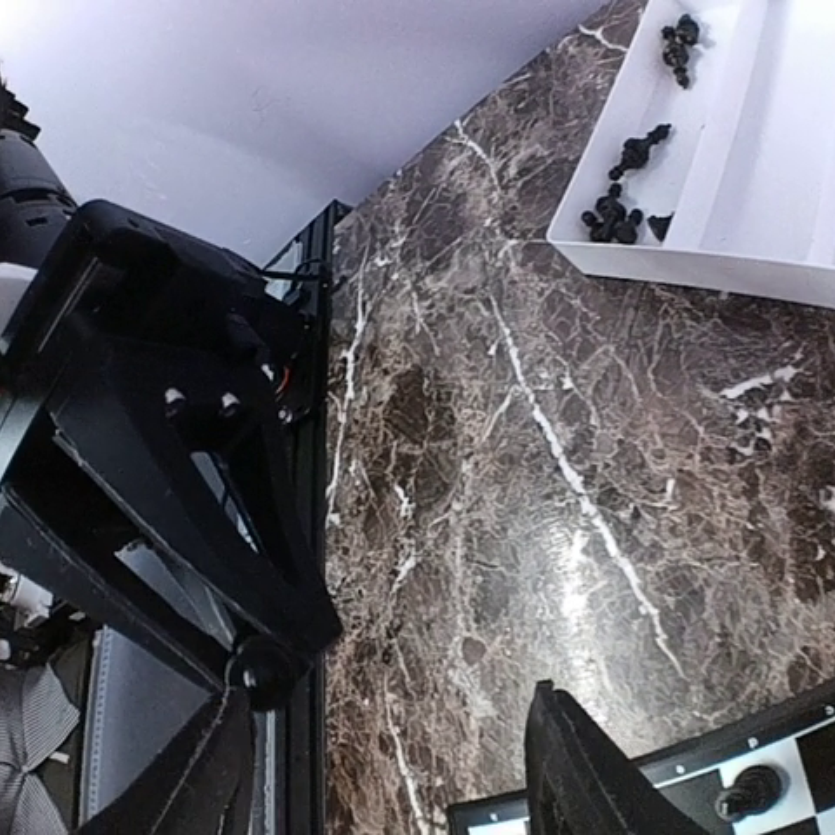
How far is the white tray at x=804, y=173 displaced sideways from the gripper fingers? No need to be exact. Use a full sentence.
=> In the left-right direction, the white tray is displaced from the claw by 22 cm right.
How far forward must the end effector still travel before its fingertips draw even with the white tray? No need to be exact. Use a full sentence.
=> Along where the gripper points, the separation between its tips and the white tray is 22 cm.
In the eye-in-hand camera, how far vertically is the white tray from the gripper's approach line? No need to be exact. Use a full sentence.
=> From the hand camera's perspective, the white tray is offset from the gripper centerline by 10 cm up.
